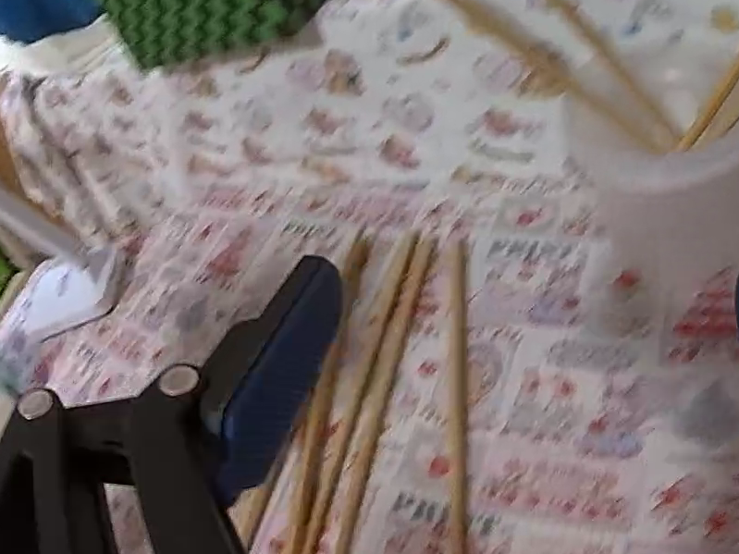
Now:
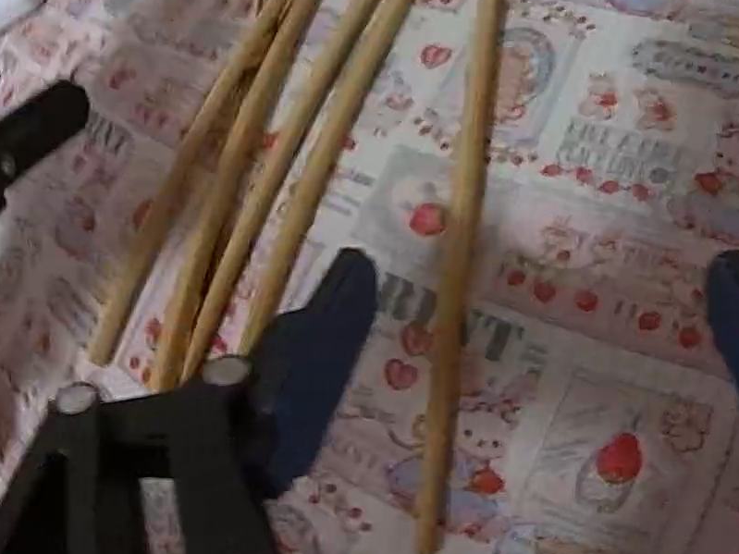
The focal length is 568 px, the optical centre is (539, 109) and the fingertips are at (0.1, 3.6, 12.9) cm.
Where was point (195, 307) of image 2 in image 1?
[303, 530]
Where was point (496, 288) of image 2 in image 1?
[482, 499]
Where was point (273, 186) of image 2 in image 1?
[341, 456]
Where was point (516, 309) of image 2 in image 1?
[494, 508]
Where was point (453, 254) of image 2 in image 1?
[455, 482]
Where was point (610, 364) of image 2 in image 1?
[550, 531]
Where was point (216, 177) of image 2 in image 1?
[303, 452]
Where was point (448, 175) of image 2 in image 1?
[446, 440]
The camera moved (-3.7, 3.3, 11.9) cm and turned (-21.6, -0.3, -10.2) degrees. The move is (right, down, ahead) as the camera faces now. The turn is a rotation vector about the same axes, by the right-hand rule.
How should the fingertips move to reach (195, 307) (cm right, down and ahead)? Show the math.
Same point in image 1: (303, 530)
Lens distortion: too large to triangulate
Estimated depth ~ 14.2 cm
Right of the camera ~ -10.5 cm
Down from the camera ~ 6.0 cm
Offset = (right, down, depth) - fingertips = (-10.5, 6.0, 14.2) - (0.1, 3.6, 12.9) = (-10.6, 2.4, 1.3) cm
Between the fingers? no
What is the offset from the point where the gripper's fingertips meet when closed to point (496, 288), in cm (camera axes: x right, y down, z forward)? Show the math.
Same point in image 1: (482, 499)
Lens distortion: too large to triangulate
Estimated depth ~ 14.2 cm
Right of the camera ~ -1.1 cm
Down from the camera ~ 4.7 cm
Offset = (right, down, depth) - fingertips = (-1.1, 4.7, 14.2) - (0.1, 3.6, 12.9) = (-1.2, 1.1, 1.3) cm
Between the fingers? maybe
